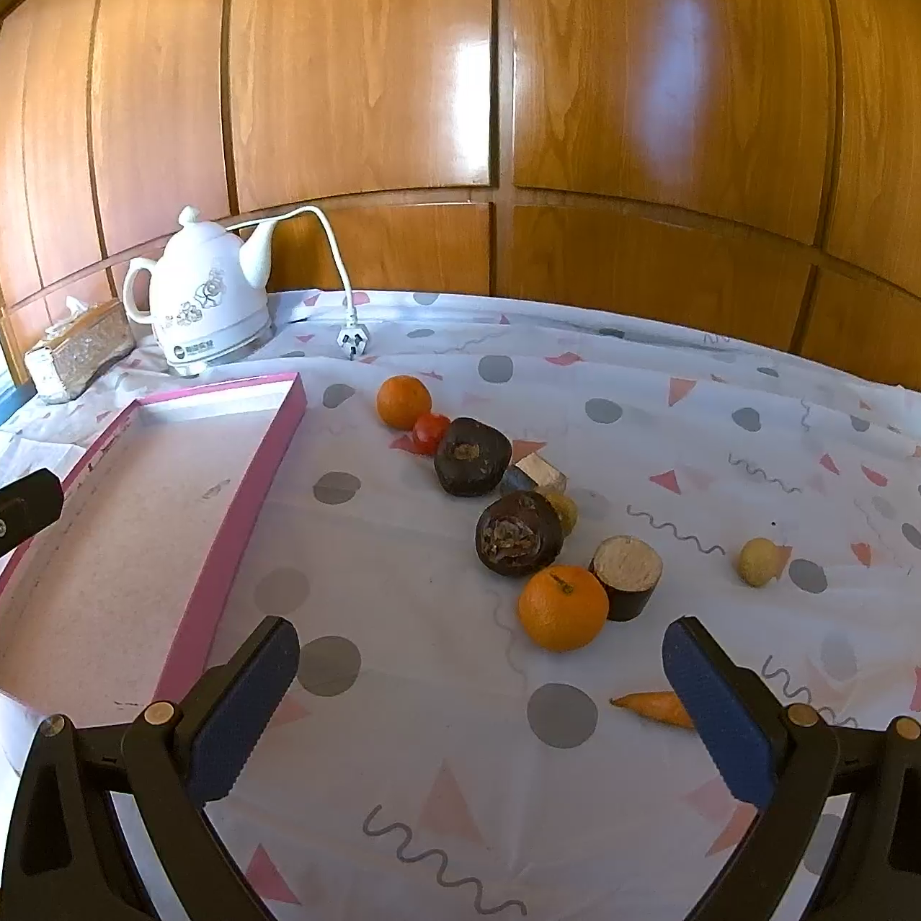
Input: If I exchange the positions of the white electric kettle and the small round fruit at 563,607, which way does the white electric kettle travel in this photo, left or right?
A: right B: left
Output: A: right
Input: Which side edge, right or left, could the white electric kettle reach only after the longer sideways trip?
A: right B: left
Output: A: right
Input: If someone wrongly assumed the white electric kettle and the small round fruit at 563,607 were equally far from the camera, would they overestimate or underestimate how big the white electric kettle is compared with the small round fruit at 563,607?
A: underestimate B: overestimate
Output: A: underestimate
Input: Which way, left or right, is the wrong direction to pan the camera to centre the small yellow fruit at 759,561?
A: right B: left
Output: B: left
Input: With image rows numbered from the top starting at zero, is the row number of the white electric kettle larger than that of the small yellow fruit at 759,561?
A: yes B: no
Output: B: no
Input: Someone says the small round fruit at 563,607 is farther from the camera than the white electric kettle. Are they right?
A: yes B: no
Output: B: no
